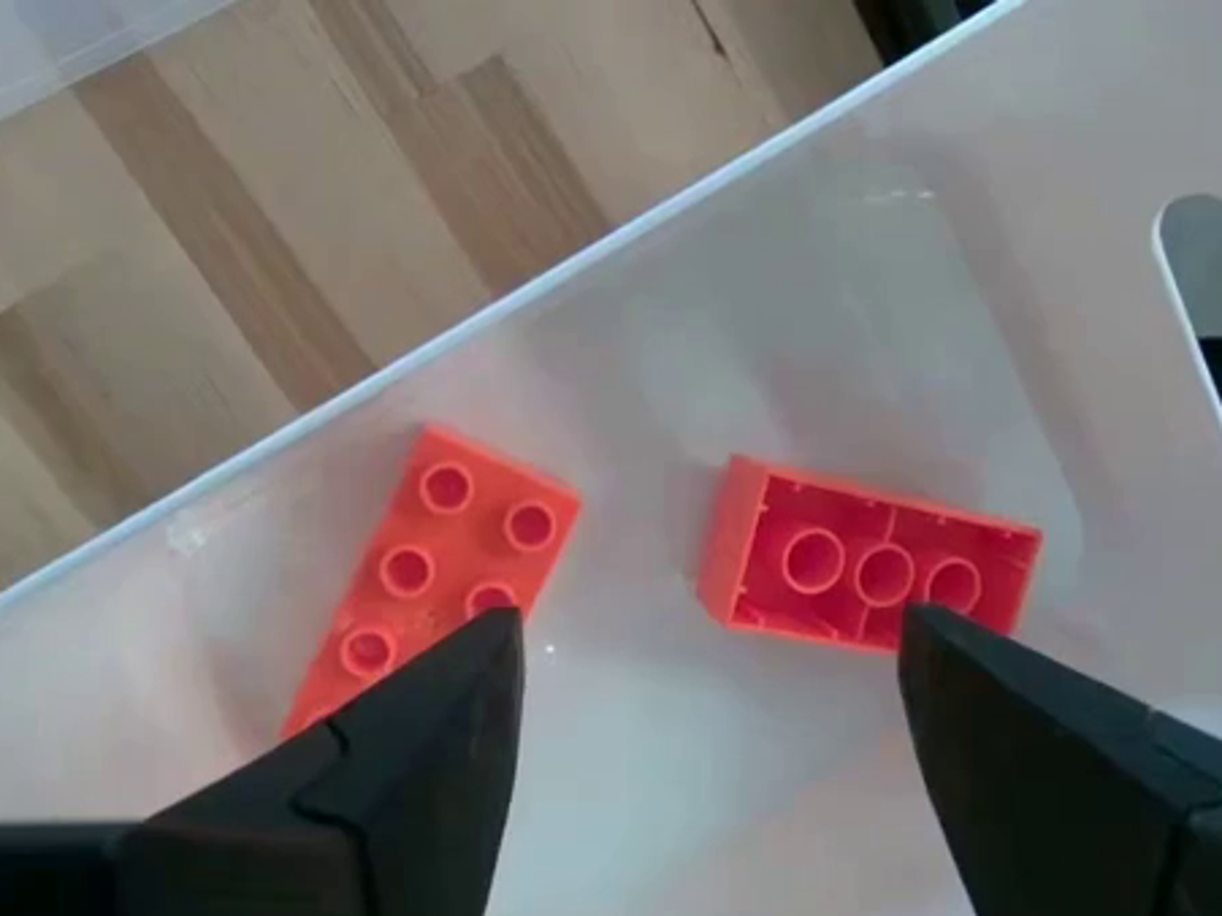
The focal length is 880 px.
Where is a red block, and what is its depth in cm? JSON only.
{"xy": [827, 551], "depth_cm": 17.7}
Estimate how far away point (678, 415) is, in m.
0.185
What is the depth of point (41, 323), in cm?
16.1
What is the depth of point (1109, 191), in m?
0.151
